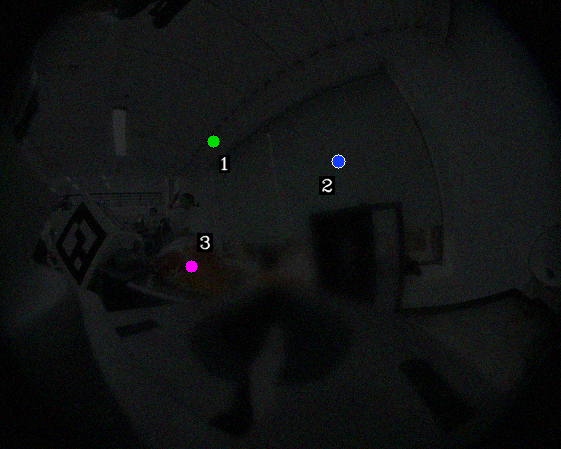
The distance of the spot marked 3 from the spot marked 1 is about 289 centimeters.
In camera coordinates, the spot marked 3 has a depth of 10 centimeters.
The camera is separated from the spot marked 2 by 128 centimeters.
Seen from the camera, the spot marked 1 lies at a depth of 217 centimeters.
